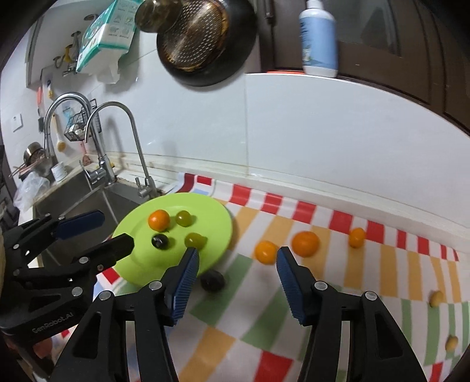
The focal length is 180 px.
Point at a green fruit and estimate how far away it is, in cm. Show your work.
Pixel: (193, 239)
Edge pixels: (184, 238), (205, 243)
Size in pixels = sqrt((205 - 184)^2 + (243 - 238)^2) = 22 px
Real size ≈ 3.2 cm
Depth = focal length * real size / size in pixels = 180 * 3.2 / 22 = 26.2 cm
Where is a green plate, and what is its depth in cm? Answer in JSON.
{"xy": [147, 263], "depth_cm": 24.4}
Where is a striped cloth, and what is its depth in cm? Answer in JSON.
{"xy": [242, 333], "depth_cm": 16.6}
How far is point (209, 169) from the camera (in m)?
0.407
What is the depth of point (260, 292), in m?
0.212
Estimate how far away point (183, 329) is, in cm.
16.9
